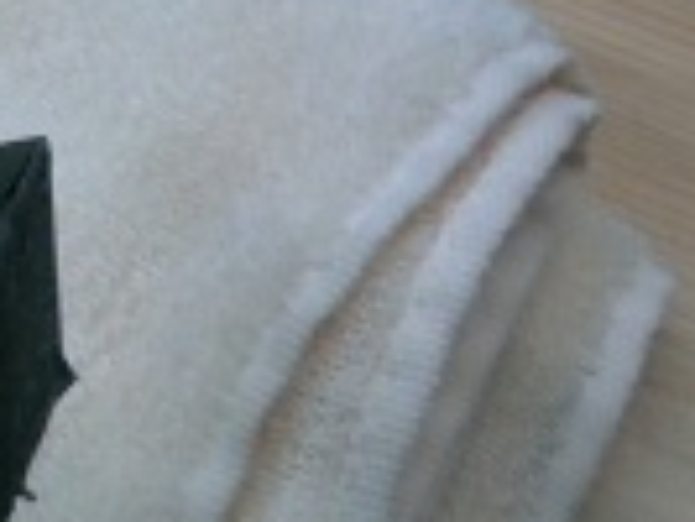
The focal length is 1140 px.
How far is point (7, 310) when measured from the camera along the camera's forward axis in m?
0.083

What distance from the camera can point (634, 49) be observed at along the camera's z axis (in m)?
0.192

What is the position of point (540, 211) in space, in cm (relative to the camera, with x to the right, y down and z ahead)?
(2.3, -0.6, 13.7)

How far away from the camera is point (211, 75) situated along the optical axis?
0.440ft

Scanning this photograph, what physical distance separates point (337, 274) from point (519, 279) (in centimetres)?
2.6

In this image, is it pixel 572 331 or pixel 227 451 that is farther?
pixel 572 331

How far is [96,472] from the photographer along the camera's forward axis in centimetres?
12.2

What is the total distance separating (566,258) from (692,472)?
3.5cm

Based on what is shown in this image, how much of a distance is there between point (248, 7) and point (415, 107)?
1.02 inches

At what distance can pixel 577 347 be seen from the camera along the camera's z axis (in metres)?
0.145

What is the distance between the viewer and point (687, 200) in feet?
0.582

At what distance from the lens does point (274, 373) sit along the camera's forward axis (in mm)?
120

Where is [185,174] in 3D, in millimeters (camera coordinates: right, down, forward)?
(-19, -10, 131)

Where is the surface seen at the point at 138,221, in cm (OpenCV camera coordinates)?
(-2.4, -0.5, 13.1)

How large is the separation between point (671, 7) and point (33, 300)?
142 millimetres

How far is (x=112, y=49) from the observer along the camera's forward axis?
13.9 centimetres

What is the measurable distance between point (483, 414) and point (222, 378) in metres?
0.034

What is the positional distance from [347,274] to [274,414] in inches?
0.65

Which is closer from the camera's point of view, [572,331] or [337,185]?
[337,185]

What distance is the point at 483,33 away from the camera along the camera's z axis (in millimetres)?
131
